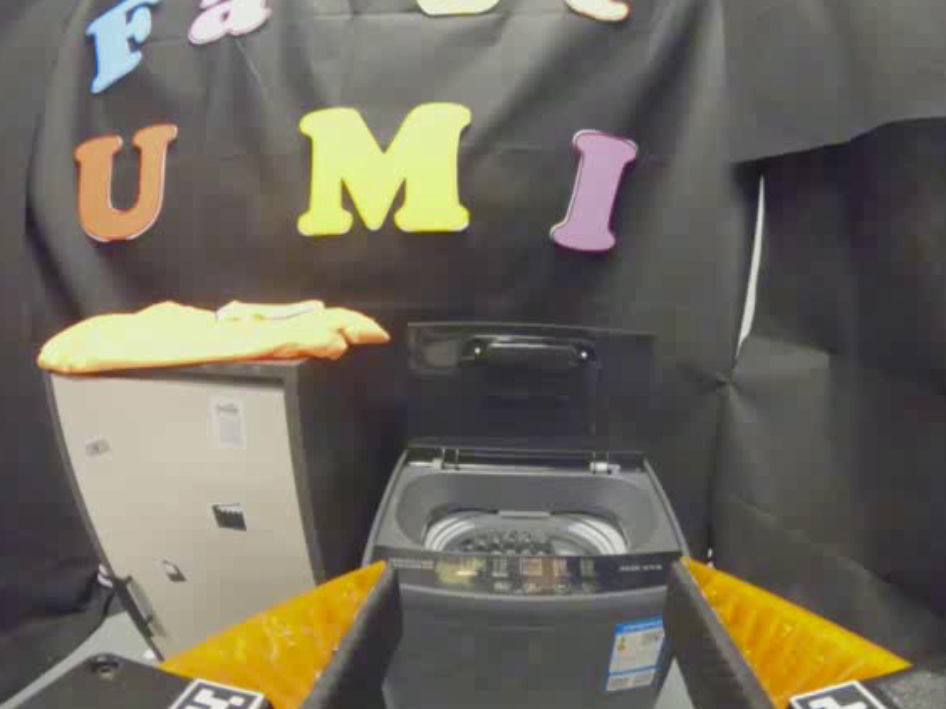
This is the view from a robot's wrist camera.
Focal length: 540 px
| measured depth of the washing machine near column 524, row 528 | 31.4 inches |
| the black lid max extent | 14.4 inches |
